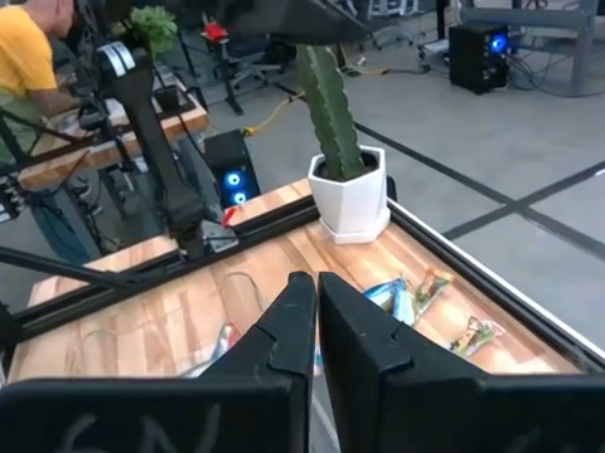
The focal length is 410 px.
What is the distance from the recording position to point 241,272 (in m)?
0.759

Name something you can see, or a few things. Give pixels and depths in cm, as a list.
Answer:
- green cactus [343,164]: 69.8 cm
- yellow shirt [9,63]: 159.5 cm

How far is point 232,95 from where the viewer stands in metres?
4.469

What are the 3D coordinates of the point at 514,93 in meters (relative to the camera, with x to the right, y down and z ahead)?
(1.651, -1.037, 3.254)

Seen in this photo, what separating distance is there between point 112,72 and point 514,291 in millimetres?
642

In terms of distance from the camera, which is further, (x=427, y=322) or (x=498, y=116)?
(x=498, y=116)

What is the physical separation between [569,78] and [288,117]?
2.270m

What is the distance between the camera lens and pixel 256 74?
4996mm

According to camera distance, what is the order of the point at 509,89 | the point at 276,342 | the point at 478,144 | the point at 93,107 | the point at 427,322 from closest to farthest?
the point at 276,342 → the point at 427,322 → the point at 93,107 → the point at 478,144 → the point at 509,89

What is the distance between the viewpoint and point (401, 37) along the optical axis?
5053 millimetres

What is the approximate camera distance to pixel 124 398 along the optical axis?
1.29 inches

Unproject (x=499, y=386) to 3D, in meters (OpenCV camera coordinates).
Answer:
(0.017, 0.014, 0.037)

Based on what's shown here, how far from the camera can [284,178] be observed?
2861 millimetres

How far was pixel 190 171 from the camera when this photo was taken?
201.8 cm

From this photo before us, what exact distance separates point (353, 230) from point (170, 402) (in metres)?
0.717

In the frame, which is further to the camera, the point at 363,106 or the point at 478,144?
the point at 363,106

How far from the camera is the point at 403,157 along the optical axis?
2.783 meters

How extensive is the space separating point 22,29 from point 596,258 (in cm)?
249.5
